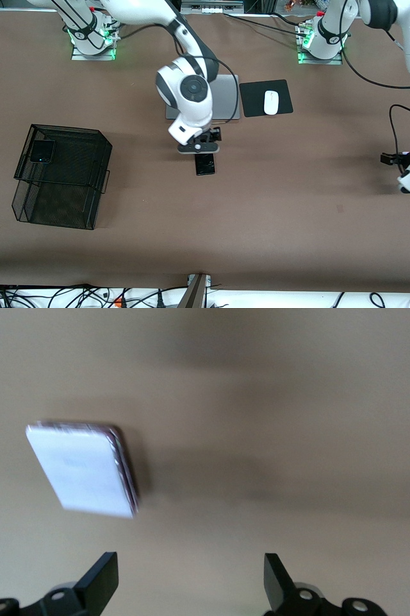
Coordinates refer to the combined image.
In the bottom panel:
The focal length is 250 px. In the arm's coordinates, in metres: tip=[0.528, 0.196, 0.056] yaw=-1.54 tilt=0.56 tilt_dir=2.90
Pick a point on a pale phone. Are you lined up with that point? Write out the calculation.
Pale phone: at (83, 468)
Going straight down, the gripper lands at: (206, 494)
Error right in the image ≈ -0.101 m
Error up in the image ≈ 0.026 m
Image right, in the arm's axes = (cos(yaw), sin(yaw)) = (cos(-1.54), sin(-1.54)) = (0.031, -1.000)
Image up, in the arm's axes = (-sin(yaw), cos(yaw)) = (1.000, 0.031)
Move = error right × image right + error up × image up = -0.101 × (0.031, -1.000) + 0.026 × (1.000, 0.031) = (0.023, 0.102) m
Goal = tip + move = (0.528, 0.196) + (0.023, 0.102) = (0.551, 0.298) m
Length of the move = √(0.023² + 0.102²) = 0.105 m
Lined up (within 0.02 m)? 0.105 ≥ 0.02, so no
